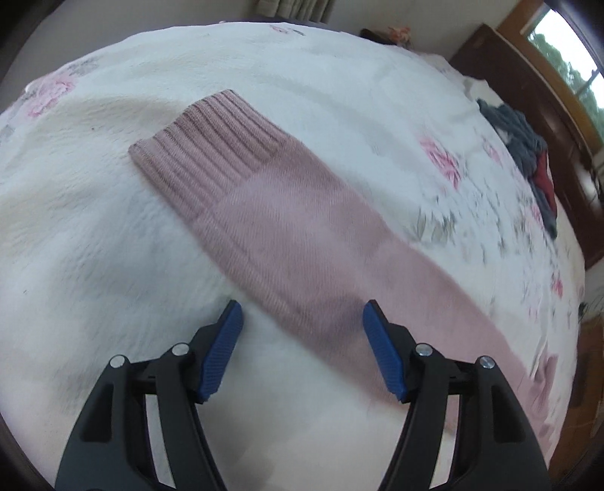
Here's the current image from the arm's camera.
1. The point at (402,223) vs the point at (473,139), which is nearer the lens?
point at (402,223)
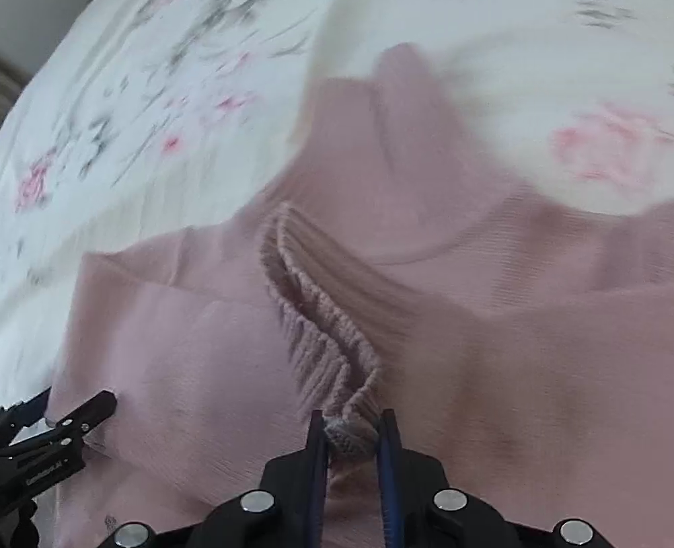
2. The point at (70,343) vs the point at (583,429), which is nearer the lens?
point at (583,429)
